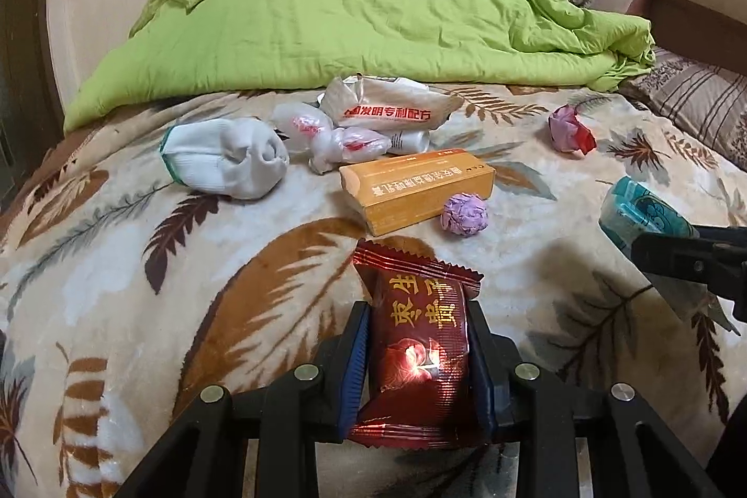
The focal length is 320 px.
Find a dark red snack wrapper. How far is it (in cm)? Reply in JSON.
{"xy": [419, 345], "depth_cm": 9.0}
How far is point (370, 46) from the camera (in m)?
0.453
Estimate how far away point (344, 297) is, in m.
0.162
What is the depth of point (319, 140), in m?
0.250
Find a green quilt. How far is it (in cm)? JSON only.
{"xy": [367, 15], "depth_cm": 47.6}
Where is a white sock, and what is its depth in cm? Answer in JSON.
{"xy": [225, 159], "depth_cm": 20.1}
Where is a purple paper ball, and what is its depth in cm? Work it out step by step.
Location: (465, 215)
Endpoints: (442, 212), (487, 218)
Size in the image = √((487 − 442)² + (218 − 212)²) = 45 px
Physical size ≈ 2.9 cm
Distance = focal length × physical size ÷ size in the image = 320 × 2.9 ÷ 45 = 20.6 cm
